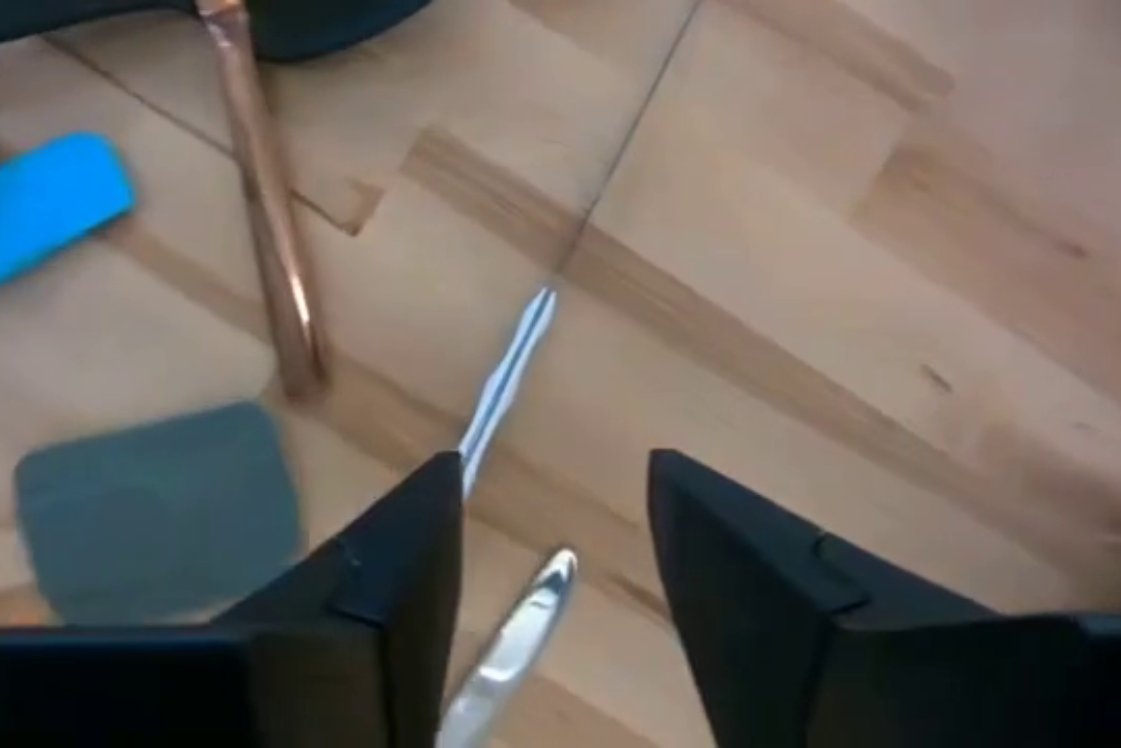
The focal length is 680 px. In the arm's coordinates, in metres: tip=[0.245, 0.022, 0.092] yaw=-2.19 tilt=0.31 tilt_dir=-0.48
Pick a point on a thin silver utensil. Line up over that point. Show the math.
Thin silver utensil: at (505, 395)
Spot straight below the gripper: (554, 412)
Error right in the picture ≈ -0.015 m
Error up in the picture ≈ 0.005 m
Picture right, in the arm's axes = (cos(yaw), sin(yaw)) = (cos(-2.19), sin(-2.19)) = (-0.580, -0.814)
Picture up, in the arm's axes = (-sin(yaw), cos(yaw)) = (0.814, -0.580)
Move = error right * picture right + error up * picture up = -0.015 * (-0.580, -0.814) + 0.005 * (0.814, -0.580) = (0.013, 0.009) m
Target = tip + move = (0.245, 0.022) + (0.013, 0.009) = (0.258, 0.031) m
Length of the move = sqrt(0.013^2 + 0.009^2) = 0.016 m
Lined up to begin with (within 0.02 m)? 0.016 < 0.02, so yes
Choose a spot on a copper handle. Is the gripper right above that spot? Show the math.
Copper handle: at (260, 229)
Spot straight below the gripper: (554, 412)
Error right in the picture ≈ -0.091 m
Error up in the picture ≈ 0.058 m
Picture right, in the arm's axes = (cos(yaw), sin(yaw)) = (cos(-2.19), sin(-2.19)) = (-0.580, -0.814)
Picture up, in the arm's axes = (-sin(yaw), cos(yaw)) = (0.814, -0.580)
Move = error right * picture right + error up * picture up = -0.091 * (-0.580, -0.814) + 0.058 * (0.814, -0.580) = (0.100, 0.040) m
Target = tip + move = (0.245, 0.022) + (0.100, 0.040) = (0.345, 0.062) m
Length of the move = sqrt(0.100^2 + 0.040^2) = 0.108 m
Lined up (within 0.02 m)? 0.108 >= 0.02, so no
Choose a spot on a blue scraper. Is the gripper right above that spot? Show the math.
Blue scraper: at (32, 208)
Spot straight below the gripper: (554, 412)
Error right in the picture ≈ -0.161 m
Error up in the picture ≈ 0.064 m
Picture right, in the arm's axes = (cos(yaw), sin(yaw)) = (cos(-2.19), sin(-2.19)) = (-0.580, -0.814)
Picture up, in the arm's axes = (-sin(yaw), cos(yaw)) = (0.814, -0.580)
Move = error right * picture right + error up * picture up = -0.161 * (-0.580, -0.814) + 0.064 * (0.814, -0.580) = (0.145, 0.094) m
Target = tip + move = (0.245, 0.022) + (0.145, 0.094) = (0.390, 0.116) m
Length of the move = sqrt(0.145^2 + 0.094^2) = 0.173 m
Lined up (within 0.02 m)? 0.173 >= 0.02, so no
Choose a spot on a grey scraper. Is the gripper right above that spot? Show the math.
Grey scraper: at (156, 510)
Spot straight below the gripper: (554, 412)
Error right in the picture ≈ -0.122 m
Error up in the picture ≈ -0.029 m
Picture right, in the arm's axes = (cos(yaw), sin(yaw)) = (cos(-2.19), sin(-2.19)) = (-0.580, -0.814)
Picture up, in the arm's axes = (-sin(yaw), cos(yaw)) = (0.814, -0.580)
Move = error right * picture right + error up * picture up = -0.122 * (-0.580, -0.814) + (-0.029) * (0.814, -0.580) = (0.047, 0.116) m
Target = tip + move = (0.245, 0.022) + (0.047, 0.116) = (0.292, 0.138) m
Length of the move = sqrt(0.047^2 + 0.116^2) = 0.125 m
Lined up (within 0.02 m)? 0.125 >= 0.02, so no
